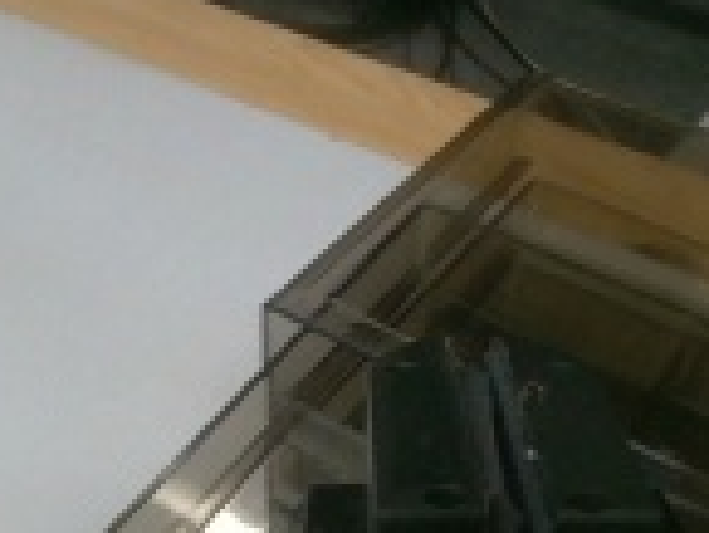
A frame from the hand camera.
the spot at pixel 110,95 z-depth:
50.2 centimeters
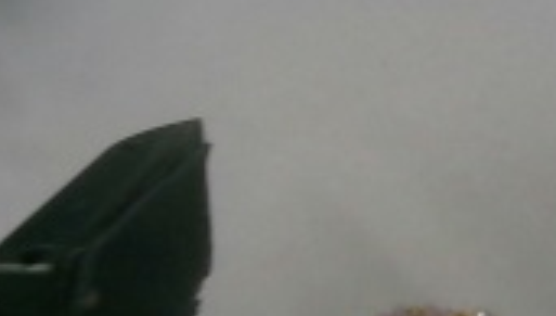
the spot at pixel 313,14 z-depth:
25.0 centimeters
